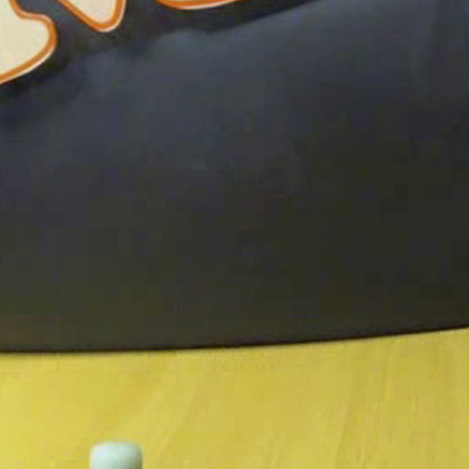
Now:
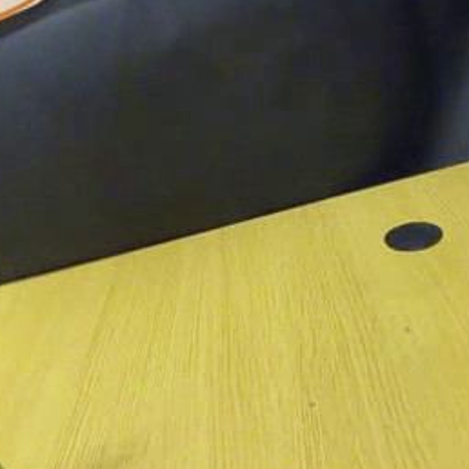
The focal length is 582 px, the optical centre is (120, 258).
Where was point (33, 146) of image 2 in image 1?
[278, 179]
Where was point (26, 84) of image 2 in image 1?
[282, 90]
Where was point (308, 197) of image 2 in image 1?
out of view
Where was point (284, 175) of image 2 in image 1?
out of view
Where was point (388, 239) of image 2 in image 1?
out of view
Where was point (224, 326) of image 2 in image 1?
out of view
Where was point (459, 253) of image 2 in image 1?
out of view
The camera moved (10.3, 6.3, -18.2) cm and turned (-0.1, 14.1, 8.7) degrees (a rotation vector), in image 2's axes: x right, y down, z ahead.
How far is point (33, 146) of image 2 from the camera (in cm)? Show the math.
Match in image 1: (278, 179)
Lens distortion: too large to triangulate
Depth by eye ≈ 66.5 cm
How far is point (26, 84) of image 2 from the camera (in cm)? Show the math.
Match in image 1: (282, 90)
Lens distortion: too large to triangulate
Depth by eye ≈ 63.4 cm
